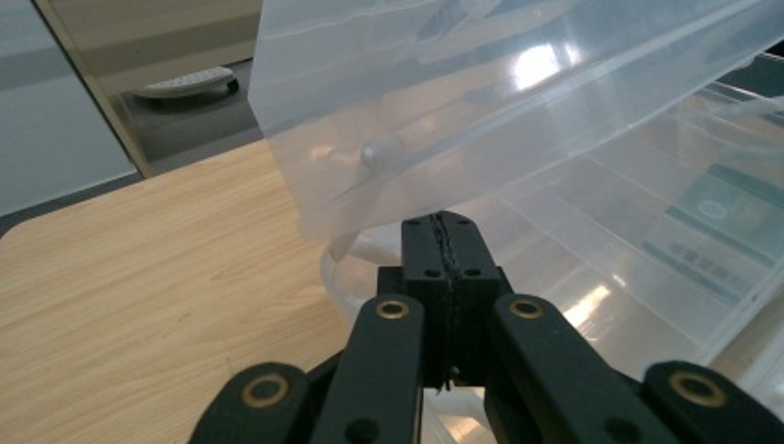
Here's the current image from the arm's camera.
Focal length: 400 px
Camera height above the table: 0.276 m
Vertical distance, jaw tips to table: 0.190 m
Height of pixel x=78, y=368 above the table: 0.000 m
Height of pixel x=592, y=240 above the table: 0.016 m
